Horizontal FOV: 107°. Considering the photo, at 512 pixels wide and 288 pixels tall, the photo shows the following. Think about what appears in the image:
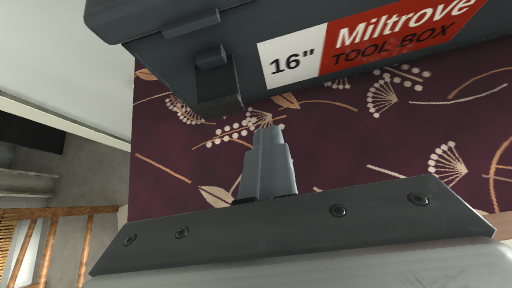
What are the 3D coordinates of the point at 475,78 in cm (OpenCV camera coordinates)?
(23.7, -7.1, 20.8)

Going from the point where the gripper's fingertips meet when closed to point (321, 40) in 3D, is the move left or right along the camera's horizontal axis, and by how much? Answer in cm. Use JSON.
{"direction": "right", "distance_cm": 4.9}

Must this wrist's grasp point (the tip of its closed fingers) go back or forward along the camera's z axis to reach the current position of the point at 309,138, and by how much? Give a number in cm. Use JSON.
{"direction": "forward", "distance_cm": 7.0}

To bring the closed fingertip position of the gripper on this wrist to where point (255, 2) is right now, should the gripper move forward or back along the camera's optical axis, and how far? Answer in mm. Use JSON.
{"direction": "back", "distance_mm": 19}

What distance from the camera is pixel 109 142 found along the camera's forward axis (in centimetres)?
66.3

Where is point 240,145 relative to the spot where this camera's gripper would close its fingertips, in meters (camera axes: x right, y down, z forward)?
(-0.030, 0.007, 0.084)

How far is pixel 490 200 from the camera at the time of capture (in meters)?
0.174

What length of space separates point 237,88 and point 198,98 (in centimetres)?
3.3

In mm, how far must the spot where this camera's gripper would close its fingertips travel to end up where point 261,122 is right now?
91

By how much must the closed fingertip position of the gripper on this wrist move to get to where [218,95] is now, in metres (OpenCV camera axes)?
(-0.041, -0.034, 0.003)

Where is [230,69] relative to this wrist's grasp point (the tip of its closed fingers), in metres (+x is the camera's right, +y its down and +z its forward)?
(-0.032, -0.058, 0.009)

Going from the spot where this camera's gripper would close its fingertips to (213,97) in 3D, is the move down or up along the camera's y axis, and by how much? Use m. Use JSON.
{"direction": "up", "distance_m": 0.033}

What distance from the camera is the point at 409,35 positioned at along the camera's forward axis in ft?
0.617

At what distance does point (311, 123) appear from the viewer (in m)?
0.228

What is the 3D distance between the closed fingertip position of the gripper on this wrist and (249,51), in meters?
0.082

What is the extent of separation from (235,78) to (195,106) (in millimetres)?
40

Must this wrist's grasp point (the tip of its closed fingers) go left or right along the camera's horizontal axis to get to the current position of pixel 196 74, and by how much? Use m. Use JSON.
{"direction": "left", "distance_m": 0.062}

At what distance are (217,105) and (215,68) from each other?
0.040m

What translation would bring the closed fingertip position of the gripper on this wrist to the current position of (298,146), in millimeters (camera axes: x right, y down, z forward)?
(38, 8, 70)

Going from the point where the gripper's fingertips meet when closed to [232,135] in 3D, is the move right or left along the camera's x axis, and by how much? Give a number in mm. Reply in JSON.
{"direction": "left", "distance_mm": 40}
